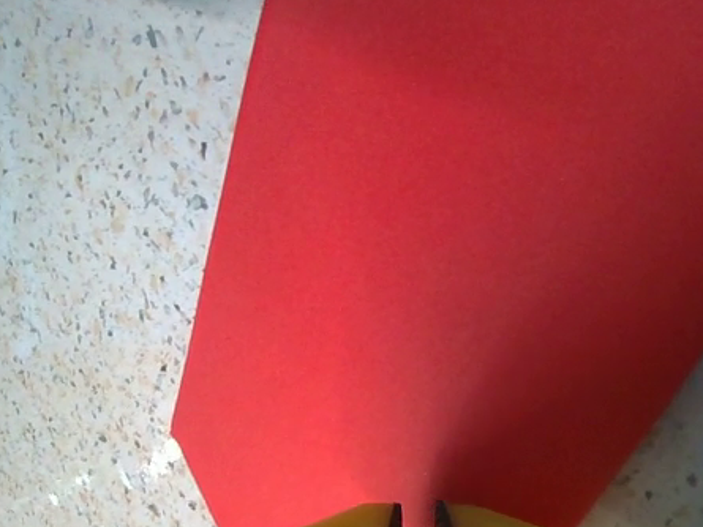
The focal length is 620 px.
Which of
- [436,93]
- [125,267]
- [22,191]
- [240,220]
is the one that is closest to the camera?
[436,93]

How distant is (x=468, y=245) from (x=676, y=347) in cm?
3.5

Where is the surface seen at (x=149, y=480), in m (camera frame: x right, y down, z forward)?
(-0.058, 0.063, 0.180)

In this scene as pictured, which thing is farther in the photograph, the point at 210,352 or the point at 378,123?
the point at 210,352

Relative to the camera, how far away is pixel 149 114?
5.99 inches

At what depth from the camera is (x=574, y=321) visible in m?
0.087

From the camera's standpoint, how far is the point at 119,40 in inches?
6.13

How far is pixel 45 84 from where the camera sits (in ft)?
0.602

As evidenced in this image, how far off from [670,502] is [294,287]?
78 millimetres

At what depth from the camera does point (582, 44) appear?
0.267ft

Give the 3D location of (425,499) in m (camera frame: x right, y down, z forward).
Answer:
(0.014, 0.043, 0.110)

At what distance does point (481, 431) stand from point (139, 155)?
4.21 inches

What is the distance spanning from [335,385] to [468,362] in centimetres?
3.2

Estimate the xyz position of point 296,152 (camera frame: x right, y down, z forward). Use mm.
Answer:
(-10, -21, 121)

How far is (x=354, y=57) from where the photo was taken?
4.26 inches

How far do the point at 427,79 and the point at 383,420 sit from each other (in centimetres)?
6.1

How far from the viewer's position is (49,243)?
198mm

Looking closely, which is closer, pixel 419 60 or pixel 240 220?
pixel 419 60

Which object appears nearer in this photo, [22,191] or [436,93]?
[436,93]

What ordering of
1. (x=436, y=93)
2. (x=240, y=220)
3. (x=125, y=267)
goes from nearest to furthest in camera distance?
(x=436, y=93) → (x=240, y=220) → (x=125, y=267)

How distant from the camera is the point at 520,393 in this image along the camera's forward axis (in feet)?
0.309

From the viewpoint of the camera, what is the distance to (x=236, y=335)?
0.142m
